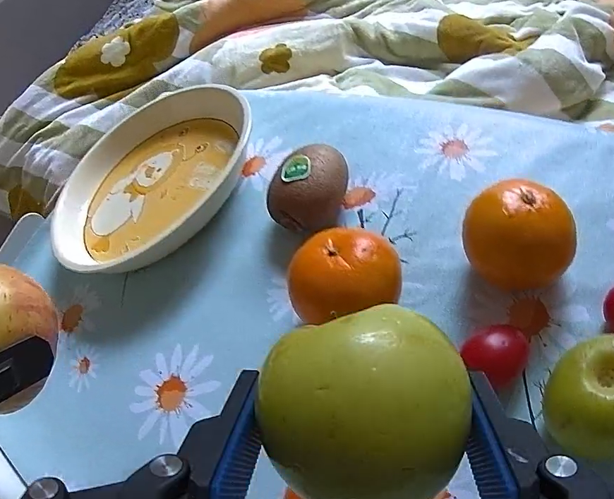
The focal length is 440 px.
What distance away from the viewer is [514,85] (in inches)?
18.32

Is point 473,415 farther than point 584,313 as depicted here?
No

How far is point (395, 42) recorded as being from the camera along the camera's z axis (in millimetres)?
668

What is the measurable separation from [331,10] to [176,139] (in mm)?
624

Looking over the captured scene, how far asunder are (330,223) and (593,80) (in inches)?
20.06

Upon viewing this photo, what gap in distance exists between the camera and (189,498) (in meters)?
0.069

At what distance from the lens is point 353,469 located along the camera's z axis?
0.081 metres

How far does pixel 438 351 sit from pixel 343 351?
0.021 m

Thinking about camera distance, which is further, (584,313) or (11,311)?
(584,313)

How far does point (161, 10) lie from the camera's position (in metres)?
0.978

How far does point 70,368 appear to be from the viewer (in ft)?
0.922

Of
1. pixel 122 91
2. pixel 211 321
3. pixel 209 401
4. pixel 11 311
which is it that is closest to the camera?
pixel 11 311

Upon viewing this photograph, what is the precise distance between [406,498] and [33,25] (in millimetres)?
1521

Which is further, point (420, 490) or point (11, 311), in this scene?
point (11, 311)

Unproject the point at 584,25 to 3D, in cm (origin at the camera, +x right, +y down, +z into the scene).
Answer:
(42.5, -36.7, 51.7)

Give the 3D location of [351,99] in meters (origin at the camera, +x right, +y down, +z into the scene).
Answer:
(0.034, -0.125, 0.346)

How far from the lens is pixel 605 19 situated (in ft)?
1.712

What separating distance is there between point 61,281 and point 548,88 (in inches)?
23.10

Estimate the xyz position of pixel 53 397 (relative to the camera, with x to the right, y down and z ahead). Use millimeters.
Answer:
(-193, 105, 271)

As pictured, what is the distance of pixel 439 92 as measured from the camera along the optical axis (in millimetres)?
510

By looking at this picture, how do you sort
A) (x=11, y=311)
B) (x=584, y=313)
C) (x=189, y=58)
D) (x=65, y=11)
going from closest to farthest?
1. (x=11, y=311)
2. (x=584, y=313)
3. (x=189, y=58)
4. (x=65, y=11)

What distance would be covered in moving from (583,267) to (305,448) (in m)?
0.192

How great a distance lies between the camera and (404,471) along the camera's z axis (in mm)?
80
